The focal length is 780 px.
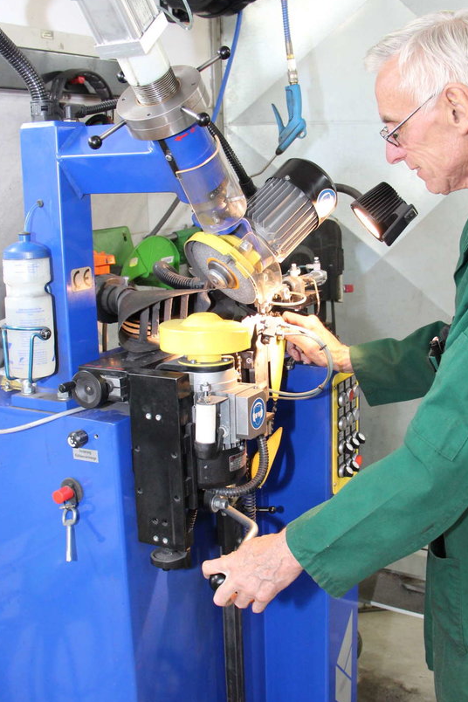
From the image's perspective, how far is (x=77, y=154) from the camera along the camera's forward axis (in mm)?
1323

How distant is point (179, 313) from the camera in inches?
58.3

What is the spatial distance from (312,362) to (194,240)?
0.42 m

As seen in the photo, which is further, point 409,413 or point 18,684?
point 409,413

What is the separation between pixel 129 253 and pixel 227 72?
94 cm

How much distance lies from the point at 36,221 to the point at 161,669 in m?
0.83

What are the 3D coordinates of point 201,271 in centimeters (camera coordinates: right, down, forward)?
(-6, -14, 138)

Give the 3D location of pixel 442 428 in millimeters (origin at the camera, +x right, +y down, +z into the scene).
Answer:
(280, 104, 1039)

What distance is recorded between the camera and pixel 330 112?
2532mm

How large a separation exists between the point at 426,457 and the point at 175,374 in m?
0.41

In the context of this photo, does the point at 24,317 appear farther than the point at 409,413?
No

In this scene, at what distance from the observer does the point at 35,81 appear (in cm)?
144

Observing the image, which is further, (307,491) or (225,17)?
(225,17)

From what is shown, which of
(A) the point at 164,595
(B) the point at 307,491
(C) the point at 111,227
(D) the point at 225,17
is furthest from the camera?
(D) the point at 225,17

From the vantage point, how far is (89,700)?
1392 mm

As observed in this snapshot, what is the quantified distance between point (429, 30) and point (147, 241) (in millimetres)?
873

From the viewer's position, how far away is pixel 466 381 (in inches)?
40.4

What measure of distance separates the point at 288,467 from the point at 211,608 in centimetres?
33

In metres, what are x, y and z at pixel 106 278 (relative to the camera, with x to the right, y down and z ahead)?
(-0.26, -0.15, 1.62)

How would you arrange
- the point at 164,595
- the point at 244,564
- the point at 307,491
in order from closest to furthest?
the point at 244,564 → the point at 164,595 → the point at 307,491

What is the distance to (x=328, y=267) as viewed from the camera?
2.17m

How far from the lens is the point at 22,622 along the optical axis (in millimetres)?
1450

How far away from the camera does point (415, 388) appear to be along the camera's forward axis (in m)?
1.73
